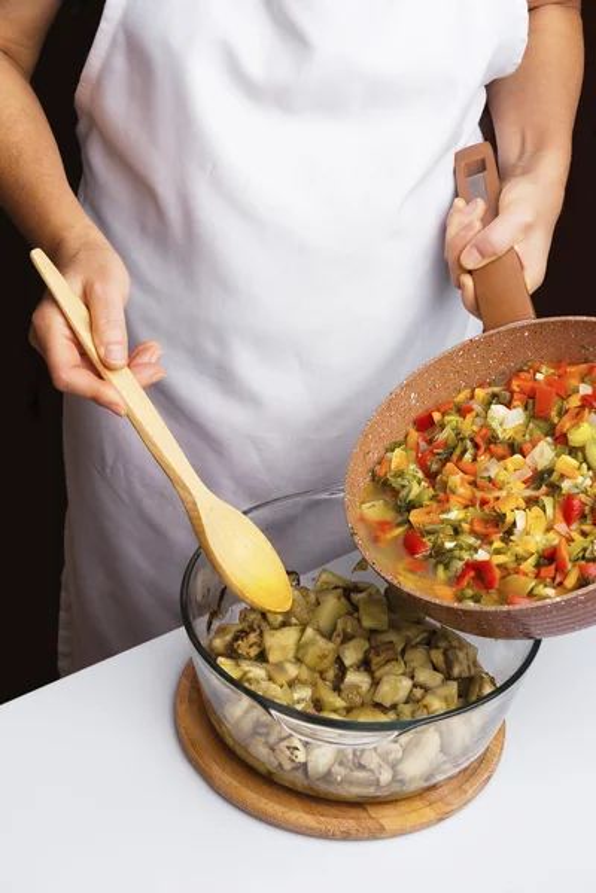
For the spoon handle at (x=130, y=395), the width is 0.014 m.
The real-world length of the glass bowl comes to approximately 0.217 m.
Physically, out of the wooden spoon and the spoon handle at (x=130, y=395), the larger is the wooden spoon.
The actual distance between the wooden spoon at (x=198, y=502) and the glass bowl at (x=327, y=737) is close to 0.180 m.
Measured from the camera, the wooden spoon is 1.191 m away.
